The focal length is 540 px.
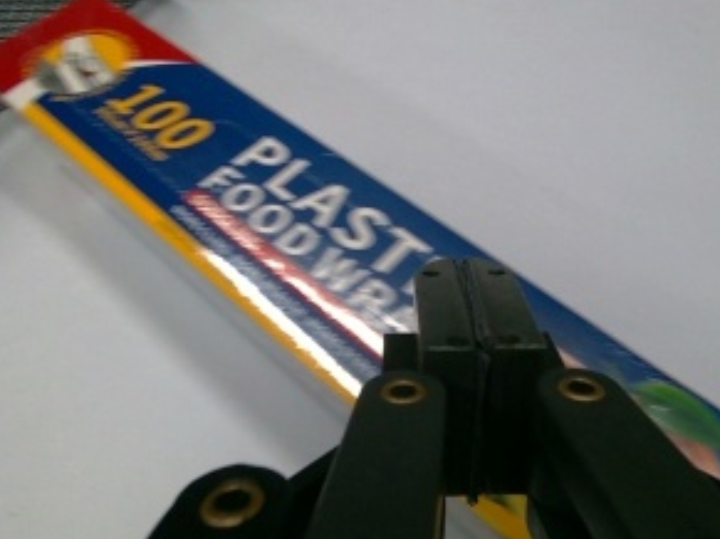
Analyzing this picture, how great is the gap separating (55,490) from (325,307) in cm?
11.5

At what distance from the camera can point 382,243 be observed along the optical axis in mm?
142

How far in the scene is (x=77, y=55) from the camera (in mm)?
195

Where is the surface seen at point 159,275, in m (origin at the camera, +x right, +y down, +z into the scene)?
(-0.076, 0.002, 0.214)

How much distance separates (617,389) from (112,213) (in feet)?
0.704

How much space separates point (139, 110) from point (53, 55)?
0.144 feet

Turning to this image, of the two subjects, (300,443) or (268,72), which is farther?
(268,72)

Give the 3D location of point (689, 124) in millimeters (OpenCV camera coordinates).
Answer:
(140, -62, 214)

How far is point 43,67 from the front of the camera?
19.4 cm

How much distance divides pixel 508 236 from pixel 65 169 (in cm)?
19.1

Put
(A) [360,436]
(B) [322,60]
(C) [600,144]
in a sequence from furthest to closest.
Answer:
1. (B) [322,60]
2. (C) [600,144]
3. (A) [360,436]

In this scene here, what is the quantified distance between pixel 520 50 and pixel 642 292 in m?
0.130

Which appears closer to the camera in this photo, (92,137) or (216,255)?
(216,255)

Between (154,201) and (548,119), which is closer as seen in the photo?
(154,201)

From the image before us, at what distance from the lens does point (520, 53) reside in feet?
0.803

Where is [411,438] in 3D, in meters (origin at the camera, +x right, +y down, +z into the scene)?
(0.006, 0.019, 0.061)

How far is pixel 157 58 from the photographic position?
0.632 ft

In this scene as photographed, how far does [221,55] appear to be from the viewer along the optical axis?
0.268 meters

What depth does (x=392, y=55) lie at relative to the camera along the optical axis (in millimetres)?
254

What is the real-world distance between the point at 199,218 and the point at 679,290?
0.163m

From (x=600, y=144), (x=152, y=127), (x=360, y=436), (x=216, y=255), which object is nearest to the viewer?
(x=360, y=436)

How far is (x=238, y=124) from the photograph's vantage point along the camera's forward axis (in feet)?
0.573

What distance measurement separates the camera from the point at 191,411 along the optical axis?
0.616 feet
